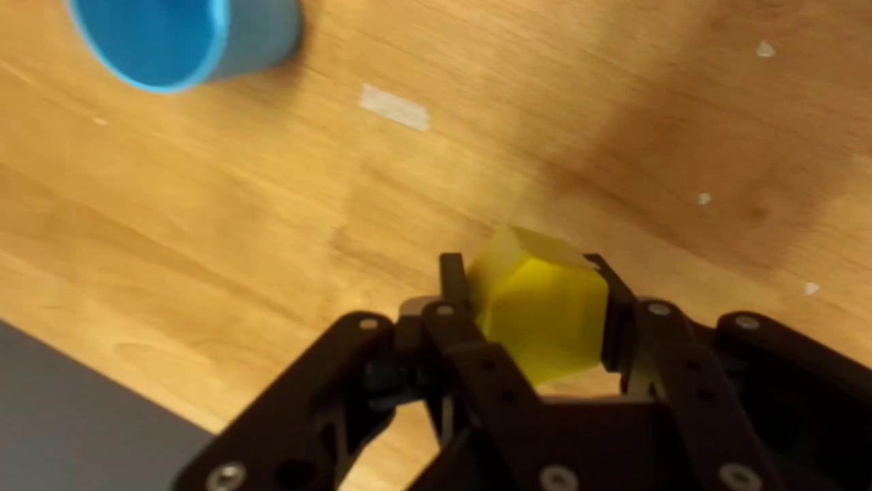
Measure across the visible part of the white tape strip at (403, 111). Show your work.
Physical size ≈ 4.3 cm
Opposite edges: (360, 94), (429, 122)
Size in the image = √((429 - 360)² + (122 - 94)²) = 74 px
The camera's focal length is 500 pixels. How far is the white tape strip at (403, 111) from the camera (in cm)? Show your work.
Distance from the camera = focal length × physical size / size in the image = 500 × 4.3 / 74 = 29.1 cm
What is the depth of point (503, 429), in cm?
7.8
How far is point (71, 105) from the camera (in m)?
0.34
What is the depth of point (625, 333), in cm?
13.4
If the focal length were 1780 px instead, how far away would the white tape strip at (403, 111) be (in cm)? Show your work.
Distance from the camera = focal length × physical size / size in the image = 1780 × 4.3 / 74 = 103.4 cm
